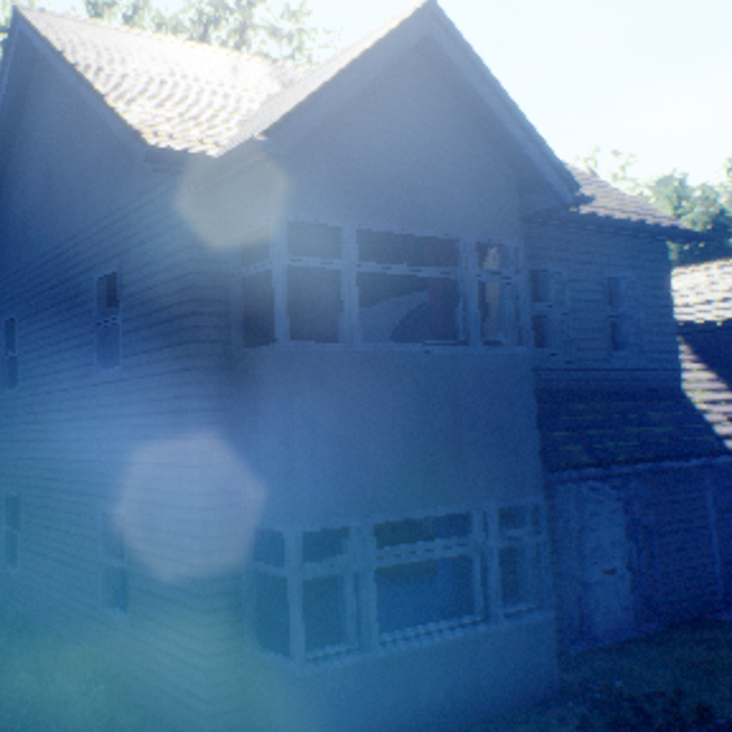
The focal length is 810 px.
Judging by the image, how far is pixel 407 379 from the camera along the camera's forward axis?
1028 centimetres

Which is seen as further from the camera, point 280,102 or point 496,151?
point 496,151

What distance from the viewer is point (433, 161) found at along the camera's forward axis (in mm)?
10924

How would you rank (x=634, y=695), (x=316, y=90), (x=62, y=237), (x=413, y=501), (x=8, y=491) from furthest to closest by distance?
(x=8, y=491) → (x=62, y=237) → (x=634, y=695) → (x=413, y=501) → (x=316, y=90)

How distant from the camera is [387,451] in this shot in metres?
9.96

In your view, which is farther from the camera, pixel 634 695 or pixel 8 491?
pixel 8 491

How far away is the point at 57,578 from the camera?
518 inches

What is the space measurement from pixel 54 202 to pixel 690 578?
512 inches

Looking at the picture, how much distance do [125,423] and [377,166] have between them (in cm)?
488

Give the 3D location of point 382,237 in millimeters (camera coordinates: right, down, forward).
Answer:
(198, -2205, 14009)

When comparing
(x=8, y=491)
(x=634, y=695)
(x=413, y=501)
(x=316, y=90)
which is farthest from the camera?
(x=8, y=491)

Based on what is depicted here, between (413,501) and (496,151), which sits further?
(496,151)

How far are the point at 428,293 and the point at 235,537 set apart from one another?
39.4ft

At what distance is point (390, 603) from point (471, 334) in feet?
25.5

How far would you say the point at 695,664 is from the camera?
13.0 m

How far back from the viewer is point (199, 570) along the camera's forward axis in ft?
31.1

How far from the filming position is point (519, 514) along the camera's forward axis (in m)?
13.1

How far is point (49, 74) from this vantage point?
13.7 meters

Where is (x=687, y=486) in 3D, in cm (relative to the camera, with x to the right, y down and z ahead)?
(557, 211, 1608)

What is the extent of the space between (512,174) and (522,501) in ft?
14.8

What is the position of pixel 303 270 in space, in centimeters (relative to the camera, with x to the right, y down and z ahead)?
(-80, -117, 984)

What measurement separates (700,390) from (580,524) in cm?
503

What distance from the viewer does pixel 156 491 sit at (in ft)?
34.0
